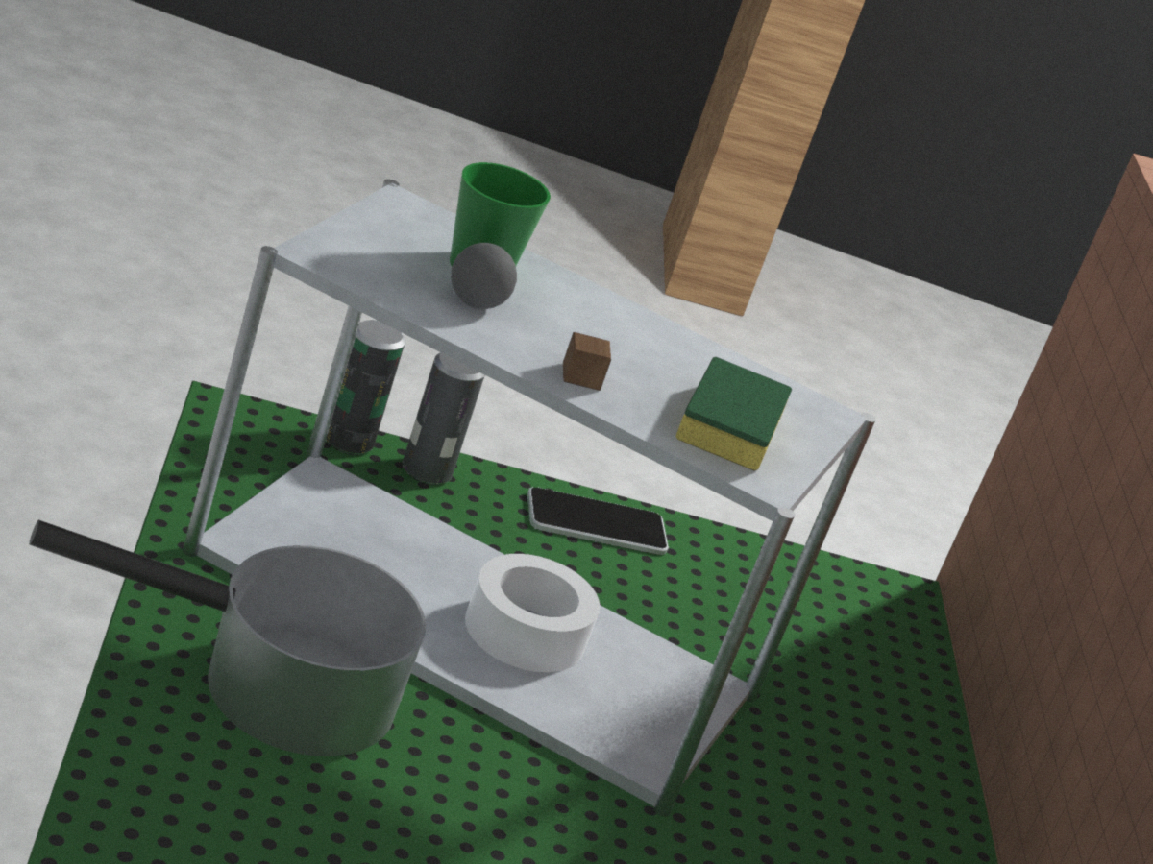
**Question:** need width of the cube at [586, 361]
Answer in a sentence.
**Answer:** A gripper closing on the cube at [586, 361] needs an opening of about 4 cm.

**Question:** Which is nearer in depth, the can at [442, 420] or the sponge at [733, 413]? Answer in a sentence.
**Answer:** Between the can at [442, 420] and the sponge at [733, 413], the one more in the foreground is the sponge.

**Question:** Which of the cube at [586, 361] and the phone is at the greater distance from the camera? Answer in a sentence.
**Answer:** Out of the cube at [586, 361] and the phone, the one further from the camera is the phone.

